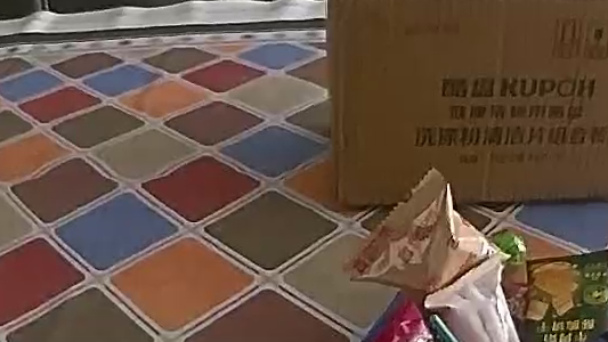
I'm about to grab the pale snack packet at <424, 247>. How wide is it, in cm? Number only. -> 5.3
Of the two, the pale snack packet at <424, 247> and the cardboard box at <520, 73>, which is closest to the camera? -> pale snack packet
